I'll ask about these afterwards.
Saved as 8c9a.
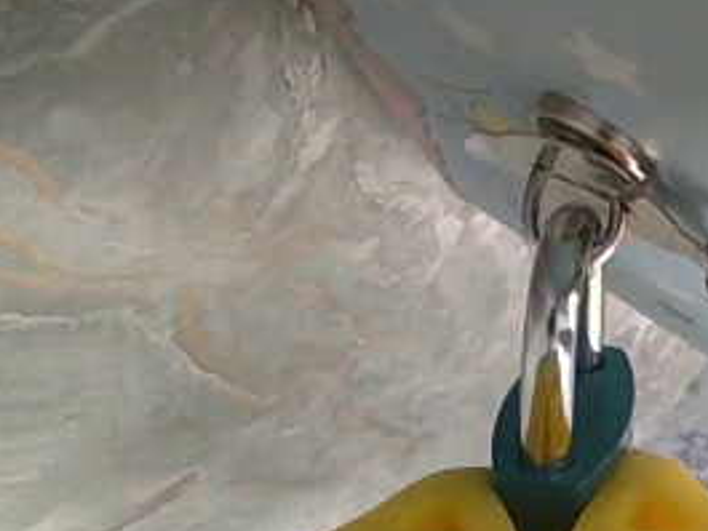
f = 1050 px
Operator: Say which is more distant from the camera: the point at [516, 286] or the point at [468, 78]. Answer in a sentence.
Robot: Between the point at [468, 78] and the point at [516, 286], the one that lies farther from the camera is the point at [516, 286].
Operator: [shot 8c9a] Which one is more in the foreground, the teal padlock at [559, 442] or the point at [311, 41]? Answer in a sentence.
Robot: Of the point at [311, 41] and the teal padlock at [559, 442], the one nearer the lens is the teal padlock at [559, 442].
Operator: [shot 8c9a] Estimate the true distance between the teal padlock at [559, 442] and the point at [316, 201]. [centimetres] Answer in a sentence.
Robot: The point at [316, 201] lies at a distance from the teal padlock at [559, 442] of about 8.9 centimetres.
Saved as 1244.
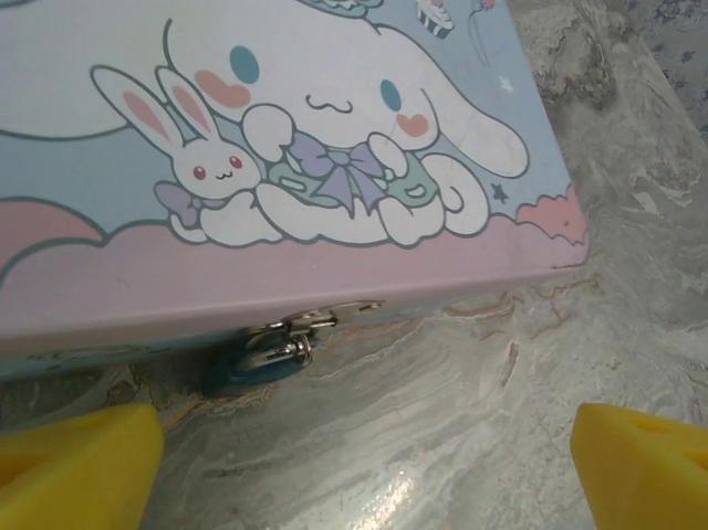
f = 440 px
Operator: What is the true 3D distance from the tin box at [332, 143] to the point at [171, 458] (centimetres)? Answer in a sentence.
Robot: Taking depth into account, the tin box at [332, 143] and the point at [171, 458] are 9.5 centimetres apart.
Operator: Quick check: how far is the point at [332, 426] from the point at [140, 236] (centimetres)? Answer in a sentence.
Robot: Between the point at [332, 426] and the point at [140, 236], the distance is 10.5 centimetres.
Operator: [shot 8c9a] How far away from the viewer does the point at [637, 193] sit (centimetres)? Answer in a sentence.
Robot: The camera is separated from the point at [637, 193] by 9.5 centimetres.
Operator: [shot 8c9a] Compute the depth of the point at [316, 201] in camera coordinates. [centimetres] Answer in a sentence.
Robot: The point at [316, 201] is at a depth of 16.8 centimetres.
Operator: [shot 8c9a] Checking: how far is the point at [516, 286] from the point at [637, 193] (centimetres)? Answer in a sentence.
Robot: Taking depth into account, the point at [516, 286] and the point at [637, 193] are 17.7 centimetres apart.
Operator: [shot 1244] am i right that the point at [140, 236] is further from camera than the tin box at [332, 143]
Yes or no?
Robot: No
